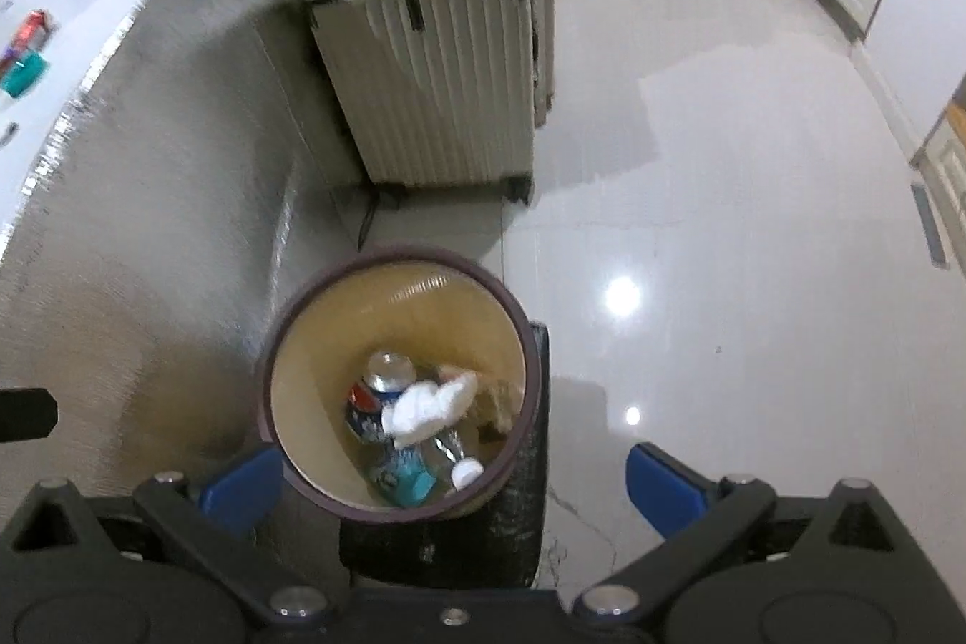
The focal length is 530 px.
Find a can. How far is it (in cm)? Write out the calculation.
Location: (389, 373)
Opposite edges: (357, 439), (396, 353)
Apparent span = √((396 − 357)² + (439 − 353)²) = 94 px
Actual span ≈ 10.8 cm
Depth = focal length × actual span / apparent span = 530 × 10.8 / 94 = 60.9 cm
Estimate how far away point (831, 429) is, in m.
0.82
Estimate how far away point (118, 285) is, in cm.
36.1
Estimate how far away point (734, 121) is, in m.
1.15
